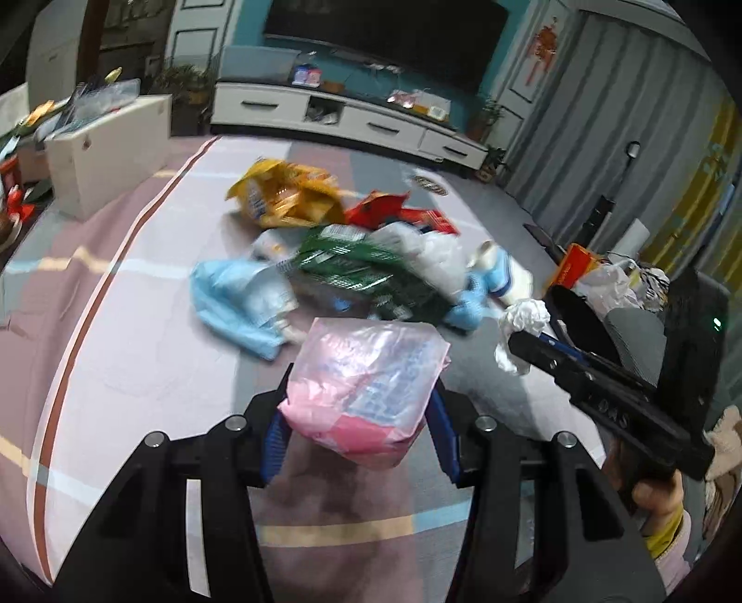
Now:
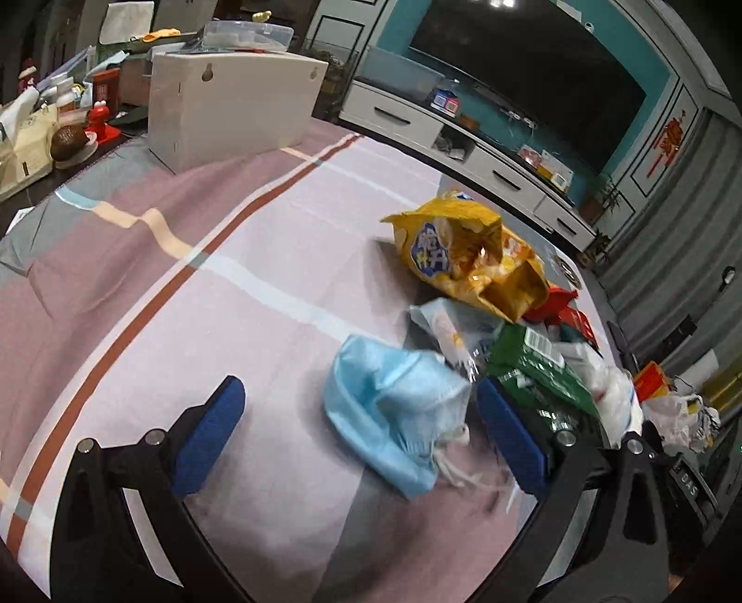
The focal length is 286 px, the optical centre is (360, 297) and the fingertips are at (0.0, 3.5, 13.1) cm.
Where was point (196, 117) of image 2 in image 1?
[88, 175]
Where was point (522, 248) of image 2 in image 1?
[320, 176]
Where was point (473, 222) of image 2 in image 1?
[261, 173]
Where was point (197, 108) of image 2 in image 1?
[87, 169]
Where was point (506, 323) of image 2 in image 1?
[311, 228]
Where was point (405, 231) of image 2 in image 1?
[240, 198]
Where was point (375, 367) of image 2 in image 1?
[210, 273]
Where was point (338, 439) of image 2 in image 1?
[212, 331]
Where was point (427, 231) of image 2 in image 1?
[252, 192]
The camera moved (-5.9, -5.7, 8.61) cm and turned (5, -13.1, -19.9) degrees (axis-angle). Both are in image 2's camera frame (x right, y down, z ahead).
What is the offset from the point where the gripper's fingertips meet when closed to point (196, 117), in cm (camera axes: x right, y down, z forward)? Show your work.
Match in image 1: (88, 175)
Lens distortion: too large to triangulate
Estimated depth ≈ 18.6 cm
Right of the camera ≈ -14.6 cm
Down from the camera ≈ -16.1 cm
From the fingertips = (right, down, depth) − fingertips = (-14.6, -16.1, 18.6) − (0.0, 3.5, 13.1) = (-14.6, -19.6, 5.5) cm
If I closed now, would that point be between the fingertips? no
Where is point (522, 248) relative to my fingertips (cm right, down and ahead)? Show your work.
Match in image 1: (320, 176)
Lens distortion: too large to triangulate
Estimated depth ≈ 18.1 cm
Right of the camera ≈ 11.7 cm
Down from the camera ≈ -3.6 cm
From the fingertips = (right, down, depth) − fingertips = (11.7, -3.6, 18.1) − (0.0, 3.5, 13.1) = (11.7, -7.1, 5.0) cm
If I closed now, would that point be between the fingertips? no
